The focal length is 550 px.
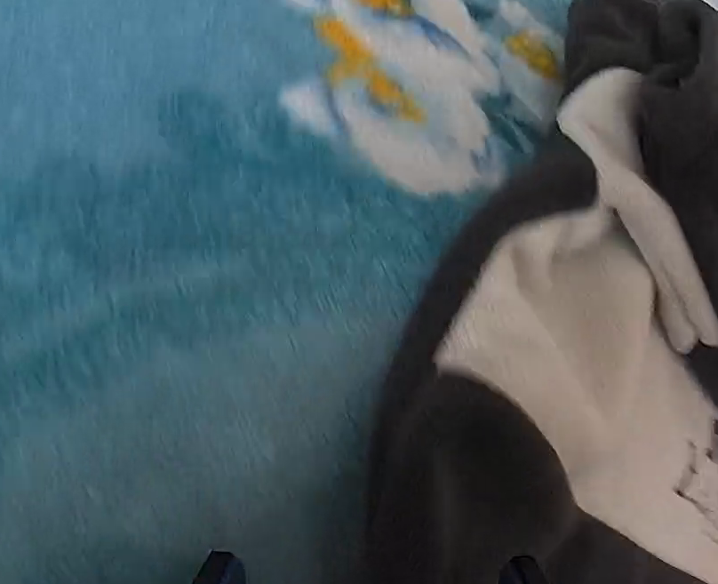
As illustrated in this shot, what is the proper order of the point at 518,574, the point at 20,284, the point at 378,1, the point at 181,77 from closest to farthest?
the point at 518,574 → the point at 20,284 → the point at 181,77 → the point at 378,1

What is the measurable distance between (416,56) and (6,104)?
153mm

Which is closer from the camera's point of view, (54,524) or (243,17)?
(54,524)

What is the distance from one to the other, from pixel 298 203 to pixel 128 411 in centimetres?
8.0

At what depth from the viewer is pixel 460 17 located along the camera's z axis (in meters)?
0.23

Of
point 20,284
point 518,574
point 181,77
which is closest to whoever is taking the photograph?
point 518,574

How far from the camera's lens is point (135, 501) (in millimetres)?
127

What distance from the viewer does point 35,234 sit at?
0.13m

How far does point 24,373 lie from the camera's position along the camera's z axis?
0.12 m

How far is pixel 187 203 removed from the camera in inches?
6.05

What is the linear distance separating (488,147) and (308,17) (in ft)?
0.29

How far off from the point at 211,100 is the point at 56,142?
0.05 metres

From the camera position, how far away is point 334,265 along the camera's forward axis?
0.17 meters

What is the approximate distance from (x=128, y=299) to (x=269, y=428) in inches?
2.11

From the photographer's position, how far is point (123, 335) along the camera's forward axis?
13.6 centimetres

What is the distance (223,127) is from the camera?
165mm

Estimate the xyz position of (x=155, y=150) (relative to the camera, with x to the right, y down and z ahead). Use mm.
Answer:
(-59, -44, 153)

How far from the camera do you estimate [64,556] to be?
115 millimetres

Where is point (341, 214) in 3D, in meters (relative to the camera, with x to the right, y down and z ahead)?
(-0.006, -0.025, 0.177)

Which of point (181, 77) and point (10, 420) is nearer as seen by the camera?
point (10, 420)

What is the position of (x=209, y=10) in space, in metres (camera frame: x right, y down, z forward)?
(-0.051, -0.103, 0.172)

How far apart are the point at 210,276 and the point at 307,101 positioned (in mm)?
72

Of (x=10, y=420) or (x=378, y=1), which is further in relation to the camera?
(x=378, y=1)
